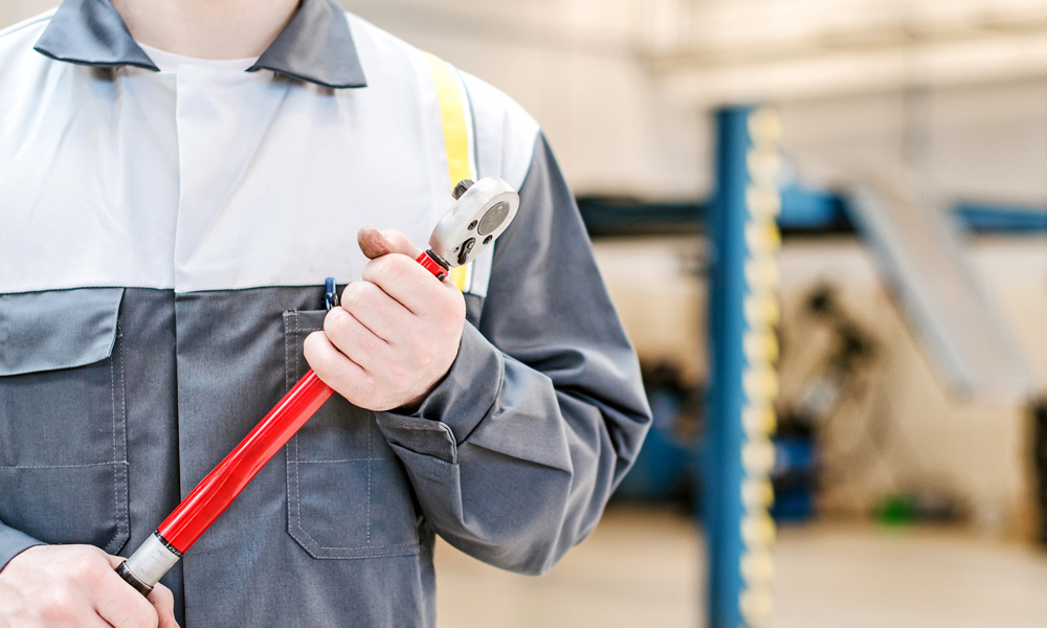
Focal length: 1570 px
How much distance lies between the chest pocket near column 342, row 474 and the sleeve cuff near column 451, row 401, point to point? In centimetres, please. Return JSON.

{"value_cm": 9.8}

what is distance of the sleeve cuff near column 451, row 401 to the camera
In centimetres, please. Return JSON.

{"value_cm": 106.5}

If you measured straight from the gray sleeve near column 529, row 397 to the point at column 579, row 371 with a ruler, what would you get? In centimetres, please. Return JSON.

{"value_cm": 6.7}

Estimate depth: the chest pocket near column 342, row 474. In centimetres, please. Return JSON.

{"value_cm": 109.5}

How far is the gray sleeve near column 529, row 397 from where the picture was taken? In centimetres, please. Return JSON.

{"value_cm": 110.5}

